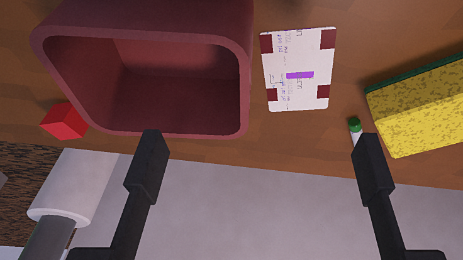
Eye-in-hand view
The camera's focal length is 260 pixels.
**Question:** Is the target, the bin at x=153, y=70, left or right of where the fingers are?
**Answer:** Left, I think.

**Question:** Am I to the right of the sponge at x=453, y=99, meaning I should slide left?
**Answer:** No

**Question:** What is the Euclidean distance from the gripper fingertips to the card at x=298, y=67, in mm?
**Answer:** The card at x=298, y=67 is 96 mm away.

